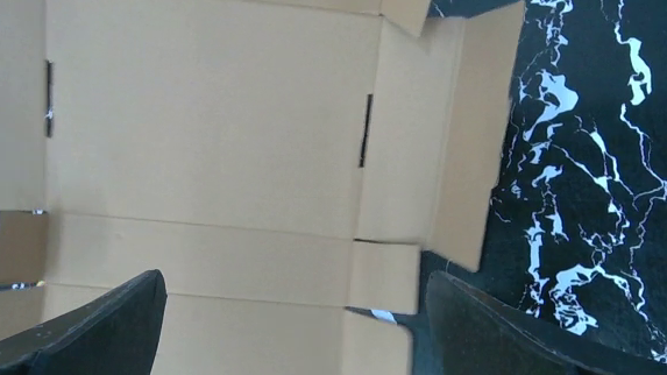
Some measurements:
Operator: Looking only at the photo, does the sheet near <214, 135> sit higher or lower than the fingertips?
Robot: higher
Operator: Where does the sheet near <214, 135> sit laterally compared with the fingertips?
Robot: left by 66 millimeters
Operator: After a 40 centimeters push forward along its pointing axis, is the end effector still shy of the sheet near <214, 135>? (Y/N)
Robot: N
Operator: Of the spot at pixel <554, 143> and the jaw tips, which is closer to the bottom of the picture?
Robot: the jaw tips
